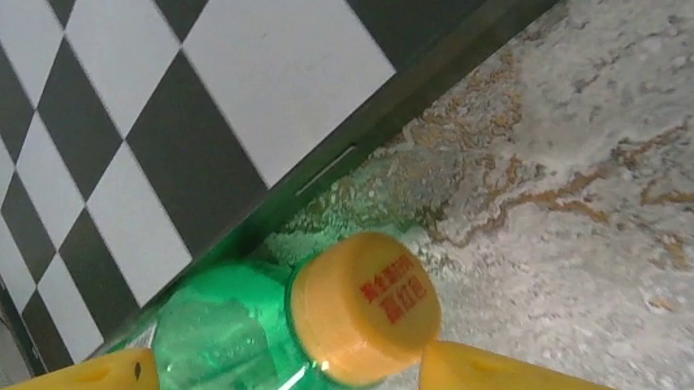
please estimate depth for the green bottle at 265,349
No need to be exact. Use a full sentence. Along the camera's viewing axis, the green bottle at 265,349 is 12 centimeters out.
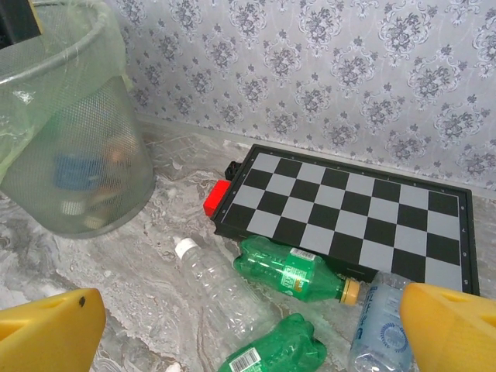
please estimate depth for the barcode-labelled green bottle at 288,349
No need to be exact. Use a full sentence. Along the camera's viewing axis, the barcode-labelled green bottle at 288,349 is 32 centimeters out.
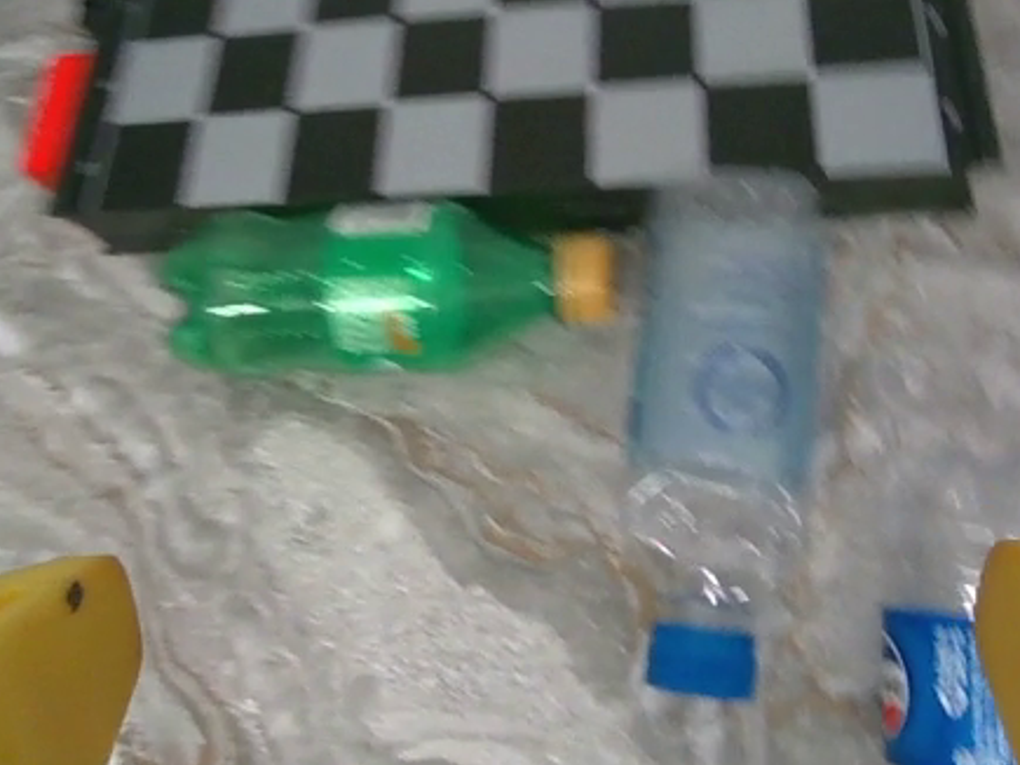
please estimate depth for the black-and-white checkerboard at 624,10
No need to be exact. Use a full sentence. Along the camera's viewing axis, the black-and-white checkerboard at 624,10 is 35 centimeters out.
